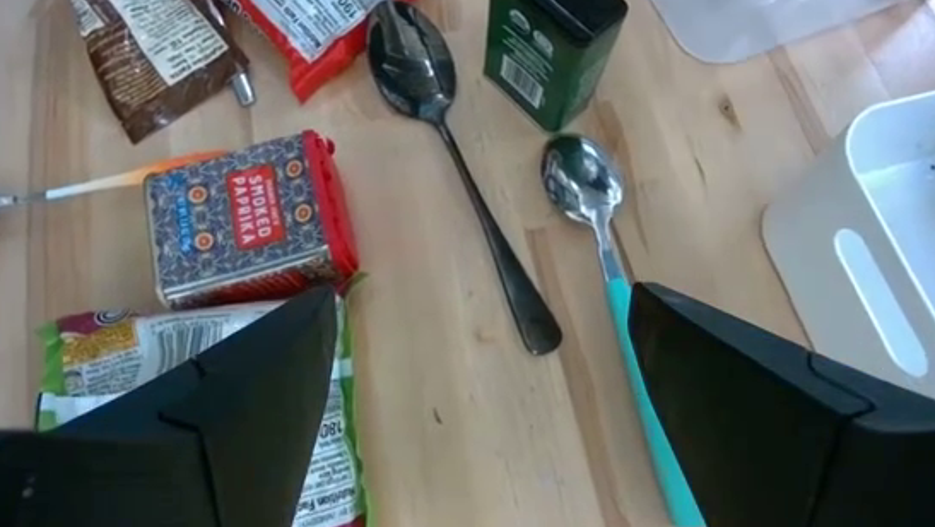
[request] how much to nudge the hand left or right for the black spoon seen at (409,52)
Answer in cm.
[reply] Left by 2.9 centimeters.
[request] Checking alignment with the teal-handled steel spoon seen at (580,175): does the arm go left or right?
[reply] Right.
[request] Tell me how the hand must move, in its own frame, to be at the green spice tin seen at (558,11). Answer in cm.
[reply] Right by 3.7 centimeters, up by 5.7 centimeters and forward by 15.1 centimeters.
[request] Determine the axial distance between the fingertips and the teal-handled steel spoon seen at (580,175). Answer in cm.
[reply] Around 18.0 centimeters.
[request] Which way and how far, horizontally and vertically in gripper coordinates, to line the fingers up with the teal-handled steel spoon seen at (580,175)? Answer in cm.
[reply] Right by 5.9 centimeters and down by 2.2 centimeters.
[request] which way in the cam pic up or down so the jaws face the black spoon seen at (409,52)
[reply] Up.
